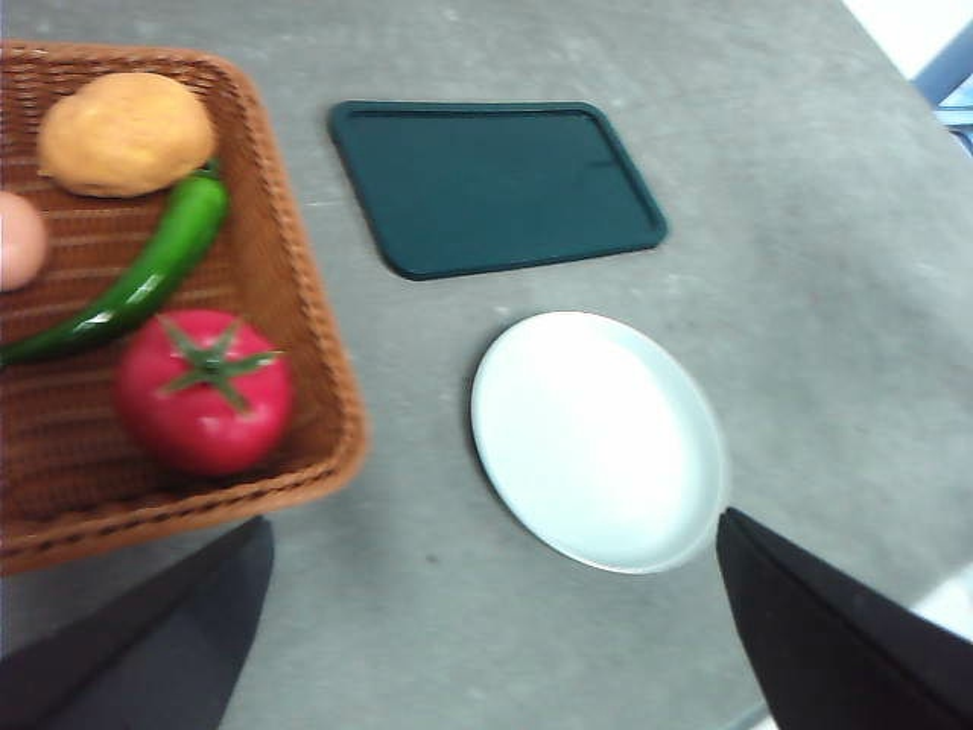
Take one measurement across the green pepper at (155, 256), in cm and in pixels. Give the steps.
Real span: about 13.7 cm
Edges: (45, 358), (227, 191)
Span in pixels = sqrt((227 - 45)^2 + (358 - 191)^2) = 247 px
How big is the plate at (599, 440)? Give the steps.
Real span: about 19.2 cm
Edges: (497, 340), (702, 545)
Span in pixels = sqrt((702 - 497)^2 + (545 - 340)^2) = 290 px
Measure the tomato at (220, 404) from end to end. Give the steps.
Real span: about 8.0 cm
Edges: (131, 344), (277, 442)
Span in pixels = sqrt((277 - 131)^2 + (442 - 344)^2) = 176 px
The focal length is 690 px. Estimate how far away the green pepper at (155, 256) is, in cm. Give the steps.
Depth = focal length * real span / span in pixels = 690 * 13.7 / 247 = 38.3 cm
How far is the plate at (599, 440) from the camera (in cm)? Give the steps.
Depth = focal length * real span / span in pixels = 690 * 19.2 / 290 = 45.7 cm
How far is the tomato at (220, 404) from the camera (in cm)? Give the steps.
Depth = focal length * real span / span in pixels = 690 * 8.0 / 176 = 31.4 cm
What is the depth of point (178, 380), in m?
0.31
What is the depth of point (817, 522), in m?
0.52
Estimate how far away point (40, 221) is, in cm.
36.6
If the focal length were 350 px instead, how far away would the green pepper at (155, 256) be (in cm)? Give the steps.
Depth = focal length * real span / span in pixels = 350 * 13.7 / 247 = 19.4 cm
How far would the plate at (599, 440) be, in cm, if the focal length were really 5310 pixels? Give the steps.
Depth = focal length * real span / span in pixels = 5310 * 19.2 / 290 = 351.6 cm
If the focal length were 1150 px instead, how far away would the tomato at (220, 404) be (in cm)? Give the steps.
Depth = focal length * real span / span in pixels = 1150 * 8.0 / 176 = 52.3 cm
